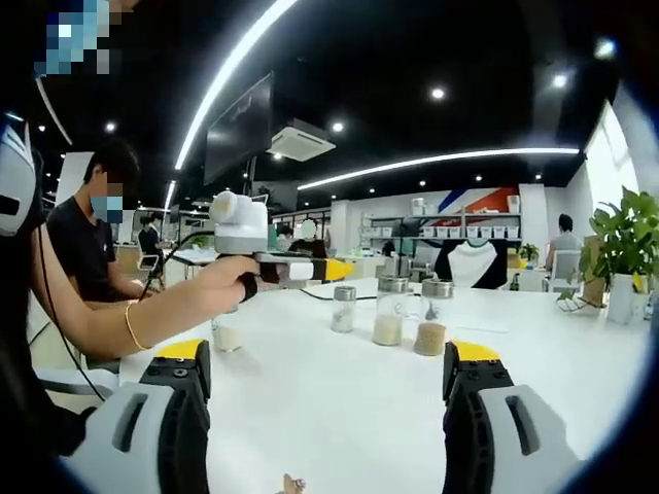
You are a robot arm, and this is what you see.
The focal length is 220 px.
- Give me the depth of the point at (249, 294).
1. 41.3 cm 2. 26.1 cm
- 2
- Taking the point at (467, 349) as the closer one, how much farther is the point at (421, 89)?
1. 402.9 cm 2. 190.9 cm
- 2
- Find the distance between the point at (264, 199) and the camera.
1. 25.2 cm 2. 45.0 cm 3. 144.2 cm 4. 80.6 cm
- 4
